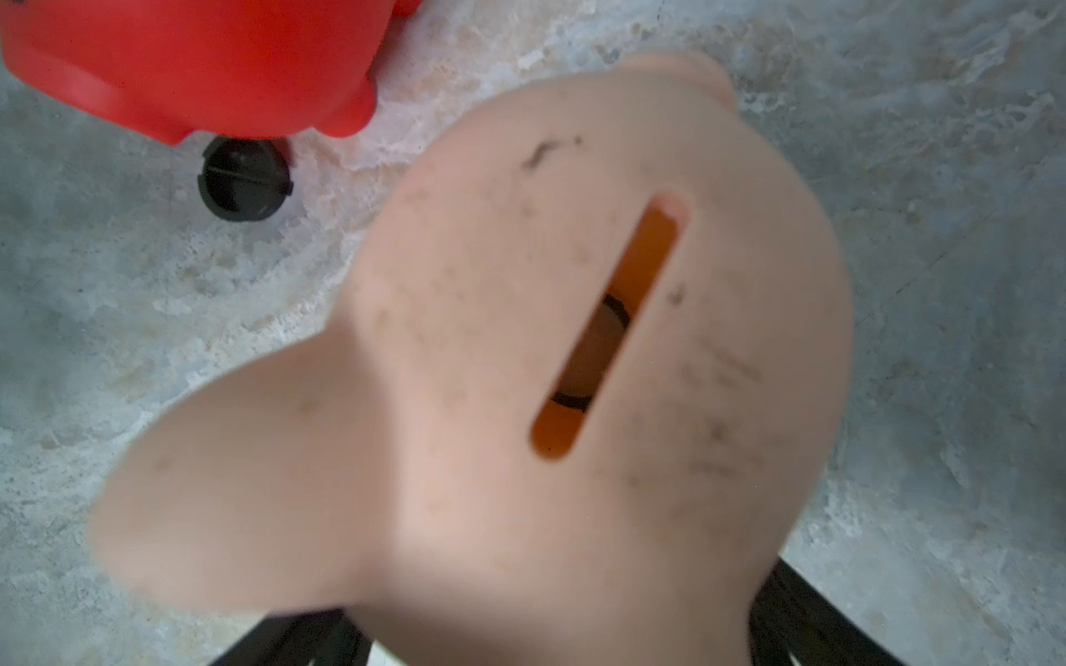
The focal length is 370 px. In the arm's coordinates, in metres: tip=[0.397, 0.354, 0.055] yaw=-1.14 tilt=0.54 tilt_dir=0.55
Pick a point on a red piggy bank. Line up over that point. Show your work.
Red piggy bank: at (235, 67)
Going straight down, the gripper lands at: (553, 481)
Gap right in the picture ≈ -0.078 m
Gap up in the picture ≈ 0.111 m
Picture right, in the arm's axes = (cos(yaw), sin(yaw)) = (cos(-1.14), sin(-1.14)) = (0.418, -0.909)
Picture up, in the arm's axes = (-sin(yaw), cos(yaw)) = (0.909, 0.418)
Move = gap right × picture right + gap up × picture up = -0.078 × (0.418, -0.909) + 0.111 × (0.909, 0.418) = (0.068, 0.117) m
Goal = tip + move = (0.397, 0.354) + (0.068, 0.117) = (0.465, 0.471) m
Distance to move = √(0.068² + 0.117²) = 0.135 m
Lined up already (within 0.02 m)? 0.135 ≥ 0.02, so no
